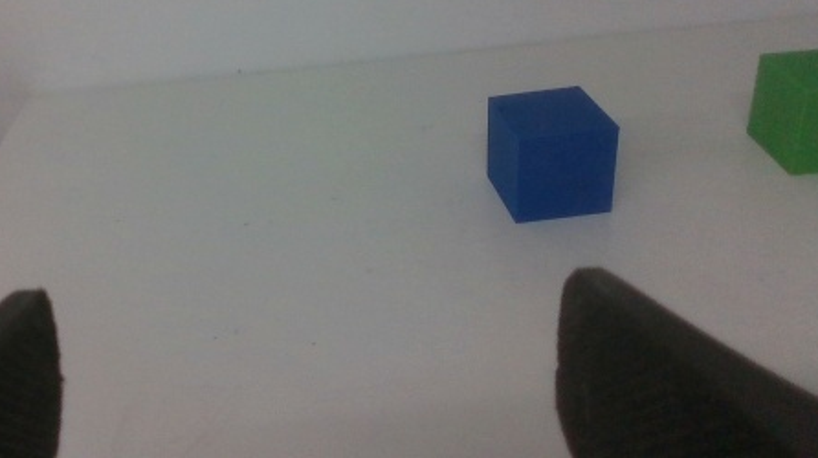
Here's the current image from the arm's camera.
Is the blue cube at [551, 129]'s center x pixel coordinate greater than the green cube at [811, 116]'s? no
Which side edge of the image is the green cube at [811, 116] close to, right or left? right
